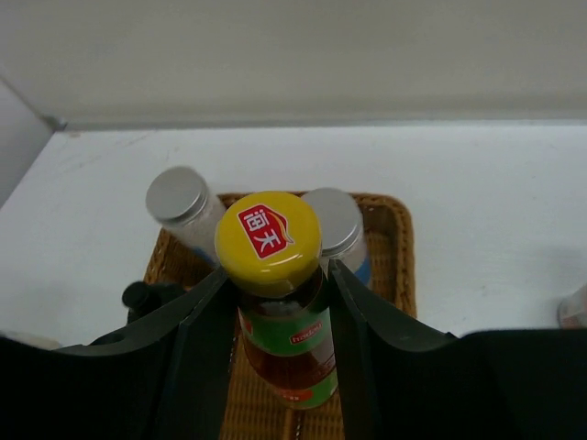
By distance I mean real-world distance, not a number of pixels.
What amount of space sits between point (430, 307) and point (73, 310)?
1.488 feet

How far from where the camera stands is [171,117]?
0.67m

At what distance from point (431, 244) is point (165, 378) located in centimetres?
40.1

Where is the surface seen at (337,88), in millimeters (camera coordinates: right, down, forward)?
(63, -201, 538)

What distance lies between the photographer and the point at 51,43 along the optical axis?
0.57 metres

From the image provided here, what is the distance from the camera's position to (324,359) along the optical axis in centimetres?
15.7

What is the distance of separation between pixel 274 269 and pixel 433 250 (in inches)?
14.06

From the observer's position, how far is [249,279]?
0.10 m

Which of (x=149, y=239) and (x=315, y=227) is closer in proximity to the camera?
(x=315, y=227)

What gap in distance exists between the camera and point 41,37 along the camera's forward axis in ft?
1.84

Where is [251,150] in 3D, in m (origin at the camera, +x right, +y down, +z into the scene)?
(-0.068, -0.113, 0.564)

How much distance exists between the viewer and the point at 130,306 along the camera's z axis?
0.30 meters

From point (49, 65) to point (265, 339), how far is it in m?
0.71

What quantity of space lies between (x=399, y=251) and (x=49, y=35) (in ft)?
2.01

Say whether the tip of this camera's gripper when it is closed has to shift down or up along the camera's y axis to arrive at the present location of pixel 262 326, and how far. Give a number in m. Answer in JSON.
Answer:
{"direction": "down", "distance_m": 0.018}

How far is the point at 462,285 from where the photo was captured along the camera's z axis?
1.277 ft

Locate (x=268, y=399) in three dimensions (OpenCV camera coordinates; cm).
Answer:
(-2.7, 17.8, 36.3)

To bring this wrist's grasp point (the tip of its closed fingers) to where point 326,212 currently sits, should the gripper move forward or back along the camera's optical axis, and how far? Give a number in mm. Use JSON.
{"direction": "forward", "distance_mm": 137}

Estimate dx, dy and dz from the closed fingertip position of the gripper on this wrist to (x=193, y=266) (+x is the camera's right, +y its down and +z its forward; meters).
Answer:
(-0.125, 0.036, 0.315)

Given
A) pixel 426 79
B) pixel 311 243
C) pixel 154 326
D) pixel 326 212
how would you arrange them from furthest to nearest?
1. pixel 426 79
2. pixel 326 212
3. pixel 311 243
4. pixel 154 326

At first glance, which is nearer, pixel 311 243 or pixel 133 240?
pixel 311 243

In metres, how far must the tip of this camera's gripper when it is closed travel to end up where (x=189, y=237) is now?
0.23

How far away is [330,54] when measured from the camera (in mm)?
486

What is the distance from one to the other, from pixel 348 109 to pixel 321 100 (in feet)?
0.15

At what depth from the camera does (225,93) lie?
592 millimetres

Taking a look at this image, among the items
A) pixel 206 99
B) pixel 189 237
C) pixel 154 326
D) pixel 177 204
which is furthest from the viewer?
pixel 206 99

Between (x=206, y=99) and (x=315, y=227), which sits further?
(x=206, y=99)
